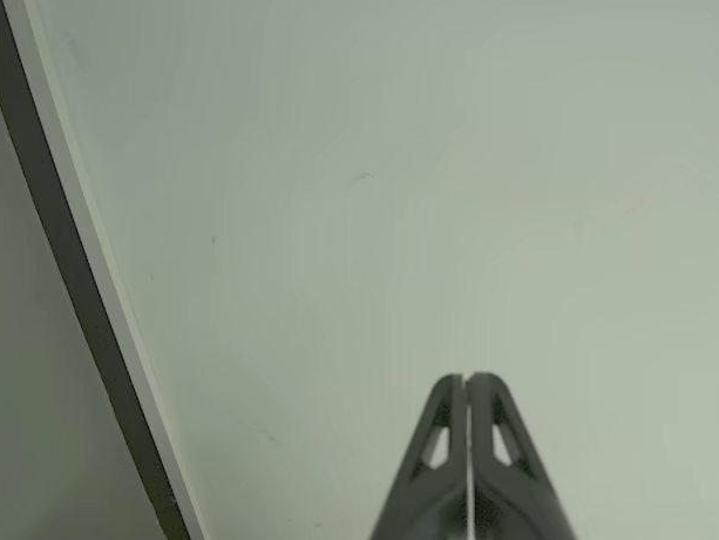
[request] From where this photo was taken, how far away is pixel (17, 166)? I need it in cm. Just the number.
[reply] 70.4
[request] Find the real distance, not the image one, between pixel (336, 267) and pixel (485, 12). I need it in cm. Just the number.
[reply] 31.3
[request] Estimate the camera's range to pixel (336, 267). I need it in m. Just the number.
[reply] 0.698
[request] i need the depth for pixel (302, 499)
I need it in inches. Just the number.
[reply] 34.4
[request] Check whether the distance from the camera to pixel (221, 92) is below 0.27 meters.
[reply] No.
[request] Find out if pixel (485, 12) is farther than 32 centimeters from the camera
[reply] Yes.
